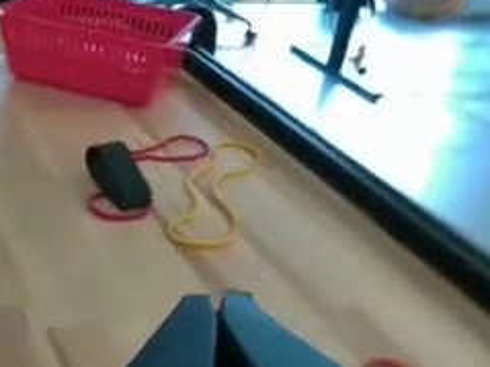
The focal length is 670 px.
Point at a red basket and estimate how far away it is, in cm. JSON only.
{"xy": [93, 44], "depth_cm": 52.6}
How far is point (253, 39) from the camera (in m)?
3.591
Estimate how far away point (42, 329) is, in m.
0.307
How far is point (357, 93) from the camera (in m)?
3.244
